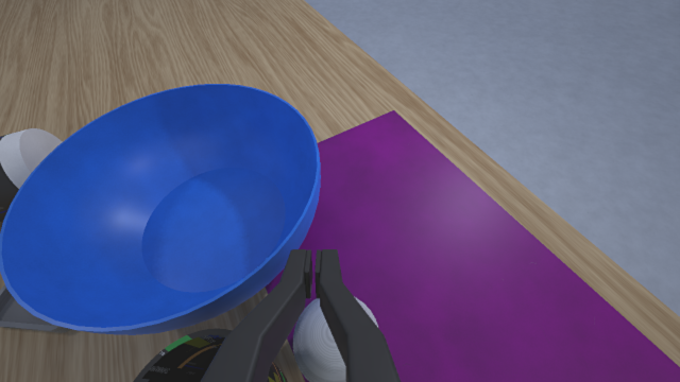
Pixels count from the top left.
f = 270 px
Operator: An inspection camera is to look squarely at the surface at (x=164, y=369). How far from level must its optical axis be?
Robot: 5 degrees
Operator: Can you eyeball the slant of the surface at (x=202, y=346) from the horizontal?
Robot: 85 degrees
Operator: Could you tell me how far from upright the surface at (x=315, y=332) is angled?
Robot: 65 degrees
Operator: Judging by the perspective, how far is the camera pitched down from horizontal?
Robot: 55 degrees
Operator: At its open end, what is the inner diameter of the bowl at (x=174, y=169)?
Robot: 7.8 inches
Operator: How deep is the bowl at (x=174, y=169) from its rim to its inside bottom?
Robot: 2.9 inches
